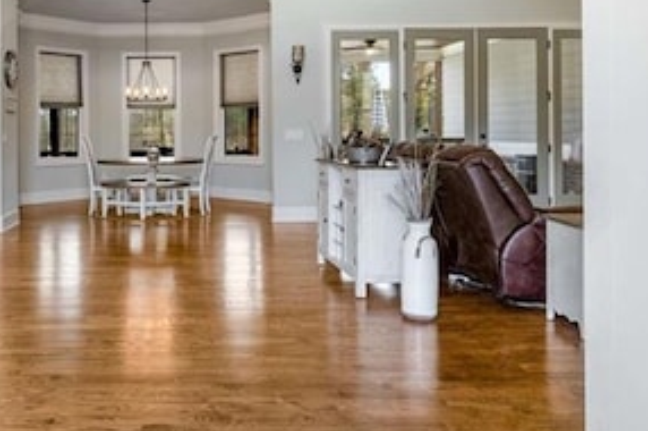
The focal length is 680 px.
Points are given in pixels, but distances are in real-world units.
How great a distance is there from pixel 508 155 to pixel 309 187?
230cm

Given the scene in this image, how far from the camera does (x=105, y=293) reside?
14.7 ft

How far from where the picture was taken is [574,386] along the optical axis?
3.34 meters

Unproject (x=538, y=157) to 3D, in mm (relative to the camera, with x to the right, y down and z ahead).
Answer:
(2358, -718, 8568)

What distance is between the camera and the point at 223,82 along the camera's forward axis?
10386 mm

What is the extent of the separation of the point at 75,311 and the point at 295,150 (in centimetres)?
445

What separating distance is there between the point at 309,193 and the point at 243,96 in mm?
2753

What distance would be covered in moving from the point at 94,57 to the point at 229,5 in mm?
2536

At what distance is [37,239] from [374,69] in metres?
4.28

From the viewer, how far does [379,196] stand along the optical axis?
4.67 meters

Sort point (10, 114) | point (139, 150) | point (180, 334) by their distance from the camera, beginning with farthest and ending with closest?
point (139, 150) > point (10, 114) > point (180, 334)

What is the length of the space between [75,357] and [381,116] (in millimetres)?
5601

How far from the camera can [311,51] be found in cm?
800

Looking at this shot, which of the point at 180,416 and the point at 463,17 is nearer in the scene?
the point at 180,416

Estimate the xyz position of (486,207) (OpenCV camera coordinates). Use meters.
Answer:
(0.95, -0.08, 4.58)

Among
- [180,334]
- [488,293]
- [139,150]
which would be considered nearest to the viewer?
[180,334]

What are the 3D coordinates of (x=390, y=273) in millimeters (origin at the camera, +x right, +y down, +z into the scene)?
(393, 356, 4786)

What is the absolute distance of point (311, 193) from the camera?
27.0 ft

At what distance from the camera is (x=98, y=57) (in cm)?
1010

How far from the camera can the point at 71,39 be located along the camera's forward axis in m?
9.63

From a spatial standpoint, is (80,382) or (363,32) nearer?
(80,382)

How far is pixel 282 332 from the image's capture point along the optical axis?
3.87 metres
